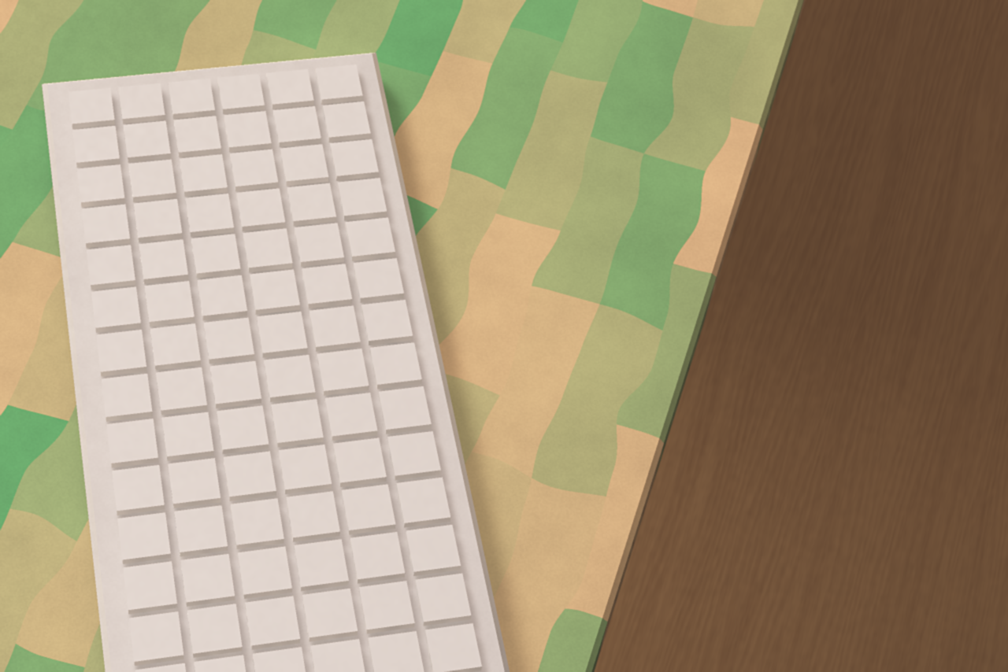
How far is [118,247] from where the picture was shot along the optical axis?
838 millimetres

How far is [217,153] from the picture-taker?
0.870 metres

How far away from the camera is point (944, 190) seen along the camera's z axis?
184.2cm

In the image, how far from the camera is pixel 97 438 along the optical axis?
794mm

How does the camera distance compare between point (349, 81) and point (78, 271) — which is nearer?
point (78, 271)

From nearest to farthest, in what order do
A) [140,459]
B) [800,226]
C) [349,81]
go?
[140,459]
[349,81]
[800,226]

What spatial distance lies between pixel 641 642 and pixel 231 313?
818 mm

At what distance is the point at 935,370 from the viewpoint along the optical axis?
174.1cm

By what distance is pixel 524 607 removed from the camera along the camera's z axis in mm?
785

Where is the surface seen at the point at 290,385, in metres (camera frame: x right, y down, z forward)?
(-0.075, 0.017, 0.809)

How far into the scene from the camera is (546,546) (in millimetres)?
799

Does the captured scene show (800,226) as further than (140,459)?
Yes

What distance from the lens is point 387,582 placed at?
2.528 feet

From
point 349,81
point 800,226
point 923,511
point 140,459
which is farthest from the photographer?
point 800,226

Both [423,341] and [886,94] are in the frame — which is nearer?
[423,341]

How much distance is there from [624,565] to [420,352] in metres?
0.106

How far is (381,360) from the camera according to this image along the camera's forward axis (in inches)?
32.21

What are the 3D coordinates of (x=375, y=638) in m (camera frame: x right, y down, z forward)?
(-0.042, 0.099, 0.755)

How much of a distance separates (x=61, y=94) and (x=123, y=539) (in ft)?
0.655

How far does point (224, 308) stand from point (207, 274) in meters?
0.018

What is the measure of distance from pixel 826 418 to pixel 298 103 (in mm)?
896

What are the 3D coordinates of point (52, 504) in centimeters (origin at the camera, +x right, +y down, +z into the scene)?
(-15.6, 5.8, 79.4)

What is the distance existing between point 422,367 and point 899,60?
1.180m
